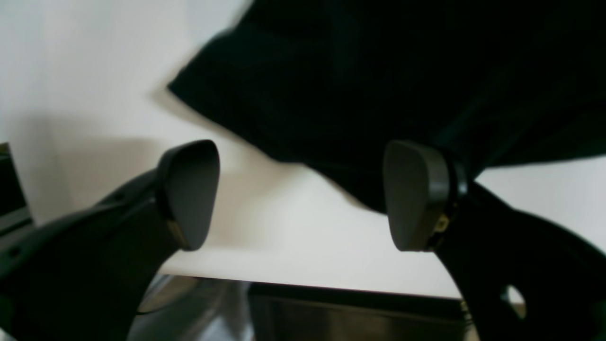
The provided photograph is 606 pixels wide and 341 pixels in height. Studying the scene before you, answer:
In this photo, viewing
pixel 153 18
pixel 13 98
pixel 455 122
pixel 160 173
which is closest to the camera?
pixel 160 173

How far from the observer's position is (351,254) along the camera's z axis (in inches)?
7.35

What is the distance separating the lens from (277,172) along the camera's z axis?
18.3 cm

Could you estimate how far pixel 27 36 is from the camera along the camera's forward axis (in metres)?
0.21

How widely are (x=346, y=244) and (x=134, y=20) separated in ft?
0.72

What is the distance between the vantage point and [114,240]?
0.205 ft

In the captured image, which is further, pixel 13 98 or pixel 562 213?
pixel 13 98

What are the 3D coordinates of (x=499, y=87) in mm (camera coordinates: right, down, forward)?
(99, -44, 132)

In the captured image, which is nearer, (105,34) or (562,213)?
(562,213)

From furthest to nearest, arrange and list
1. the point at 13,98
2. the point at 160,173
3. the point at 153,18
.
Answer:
1. the point at 13,98
2. the point at 153,18
3. the point at 160,173

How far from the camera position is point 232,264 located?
22.0 cm

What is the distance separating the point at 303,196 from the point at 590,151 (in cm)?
16.2

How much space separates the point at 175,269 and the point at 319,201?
162mm

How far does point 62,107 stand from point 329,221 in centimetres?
25.2

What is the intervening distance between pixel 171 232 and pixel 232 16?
142 millimetres

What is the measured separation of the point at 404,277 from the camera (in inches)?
7.09

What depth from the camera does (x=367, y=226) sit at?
17.8 centimetres

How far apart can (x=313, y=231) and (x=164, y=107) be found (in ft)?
0.48

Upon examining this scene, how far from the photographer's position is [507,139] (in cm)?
13.9

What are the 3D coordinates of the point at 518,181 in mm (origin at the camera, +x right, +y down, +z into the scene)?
(121, 4, 146)

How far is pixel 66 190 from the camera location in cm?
25.3

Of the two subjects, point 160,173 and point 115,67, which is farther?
point 115,67

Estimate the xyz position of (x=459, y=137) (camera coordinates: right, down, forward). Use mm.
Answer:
(86, -21, 145)
